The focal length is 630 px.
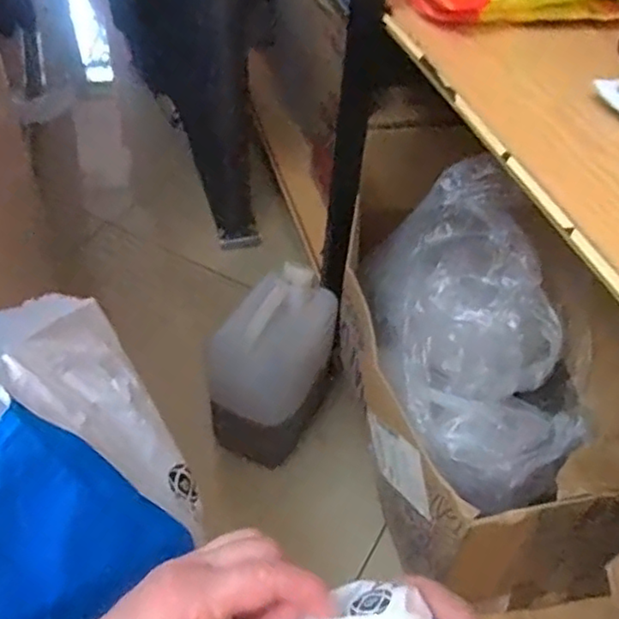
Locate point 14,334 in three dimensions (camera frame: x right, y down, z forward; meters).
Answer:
(-0.176, 0.015, 0.381)

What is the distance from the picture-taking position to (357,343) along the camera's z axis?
0.748 meters

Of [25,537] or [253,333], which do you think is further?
[253,333]

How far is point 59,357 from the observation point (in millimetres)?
402

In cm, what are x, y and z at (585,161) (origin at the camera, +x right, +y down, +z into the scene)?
(21.5, -11.5, 48.5)

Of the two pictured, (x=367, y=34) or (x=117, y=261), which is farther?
(x=117, y=261)

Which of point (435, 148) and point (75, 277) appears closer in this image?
point (435, 148)

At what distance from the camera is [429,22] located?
67.6 centimetres

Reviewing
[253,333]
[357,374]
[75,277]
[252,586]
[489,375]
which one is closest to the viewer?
[252,586]

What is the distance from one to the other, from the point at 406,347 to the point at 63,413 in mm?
354

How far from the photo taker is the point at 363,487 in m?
0.902

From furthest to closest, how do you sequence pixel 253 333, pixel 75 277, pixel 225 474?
pixel 75 277
pixel 225 474
pixel 253 333

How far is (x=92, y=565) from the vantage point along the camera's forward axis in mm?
369

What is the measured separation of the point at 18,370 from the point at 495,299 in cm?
51.6

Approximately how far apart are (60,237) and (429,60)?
1127mm

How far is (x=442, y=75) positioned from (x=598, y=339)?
0.404m

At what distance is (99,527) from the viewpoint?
37.3 centimetres

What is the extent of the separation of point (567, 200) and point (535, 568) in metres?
0.401

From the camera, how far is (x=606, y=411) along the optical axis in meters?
0.744

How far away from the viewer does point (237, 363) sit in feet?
2.732

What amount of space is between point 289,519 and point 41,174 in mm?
987

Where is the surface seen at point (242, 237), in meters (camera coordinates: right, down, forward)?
(-0.140, -0.149, 1.322)

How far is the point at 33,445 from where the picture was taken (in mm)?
337
